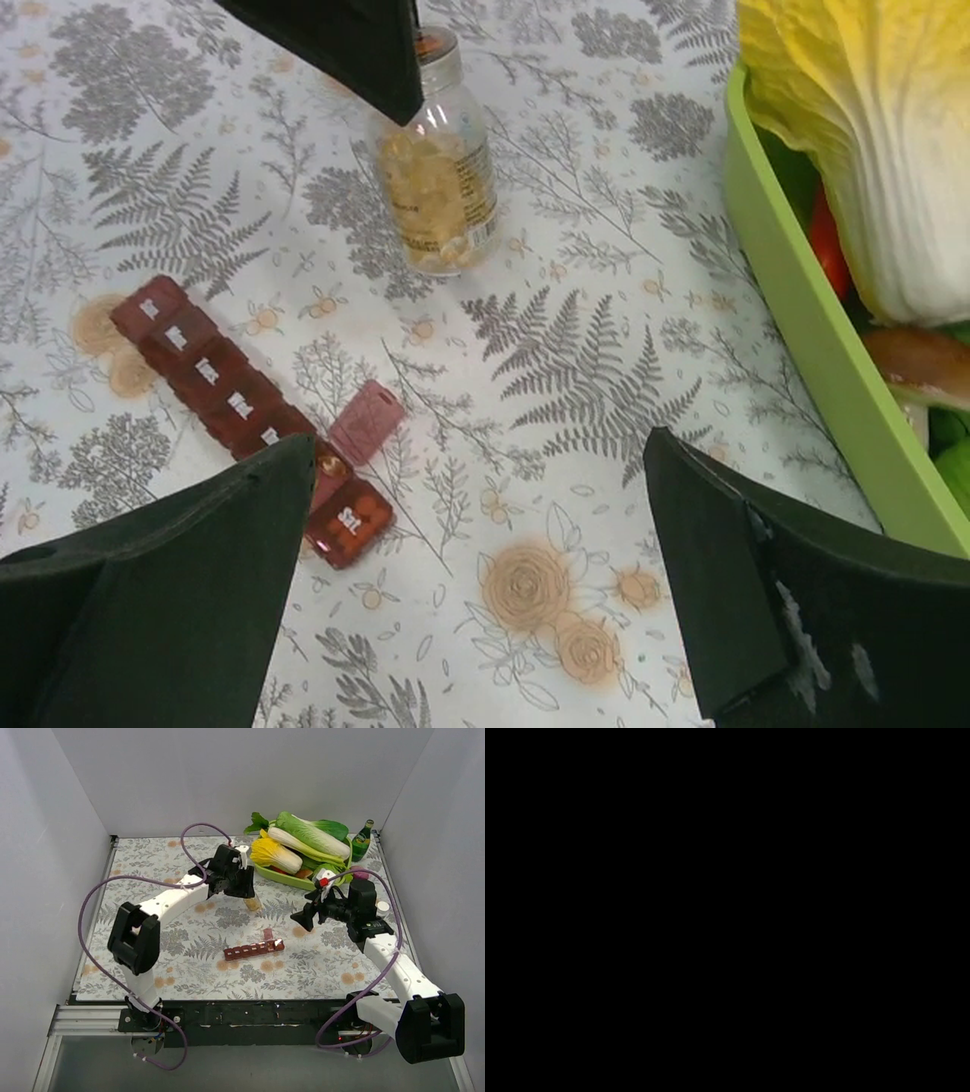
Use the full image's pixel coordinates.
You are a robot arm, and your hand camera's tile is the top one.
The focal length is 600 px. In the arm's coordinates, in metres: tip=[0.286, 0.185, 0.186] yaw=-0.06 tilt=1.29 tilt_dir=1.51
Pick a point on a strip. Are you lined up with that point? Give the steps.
Strip: pixel (239, 406)
Where the gripper would land, going straight down: (485, 544)
Error right in the image: about -0.127 m
Error up in the image: about 0.065 m
Image right, in the arm's axes = (cos(yaw), sin(yaw)) = (cos(-0.06), sin(-0.06)) = (0.998, -0.060)
Image up, in the arm's axes = (-sin(yaw), cos(yaw)) = (0.060, 0.998)
Move = error right * image right + error up * image up = -0.127 * (0.998, -0.060) + 0.065 * (0.060, 0.998) = (-0.123, 0.072) m
New position = tip + move = (0.286, 0.185) + (-0.123, 0.072) = (0.163, 0.257) m
Length of the move = sqrt((-0.123)^2 + 0.072^2) = 0.143 m
Lined up (within 0.02 m)? 0.143 >= 0.02, so no
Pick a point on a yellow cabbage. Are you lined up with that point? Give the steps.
Yellow cabbage: pixel (864, 137)
Where the gripper would land, going straight down: (485, 544)
Error right in the image: about 0.177 m
Error up in the image: about 0.170 m
Image right, in the arm's axes = (cos(yaw), sin(yaw)) = (cos(-0.06), sin(-0.06)) = (0.998, -0.060)
Image up, in the arm's axes = (-sin(yaw), cos(yaw)) = (0.060, 0.998)
Move = error right * image right + error up * image up = 0.177 * (0.998, -0.060) + 0.170 * (0.060, 0.998) = (0.187, 0.159) m
New position = tip + move = (0.286, 0.185) + (0.187, 0.159) = (0.473, 0.344) m
Length of the move = sqrt(0.187^2 + 0.159^2) = 0.245 m
Lined up (within 0.02 m)? 0.245 >= 0.02, so no
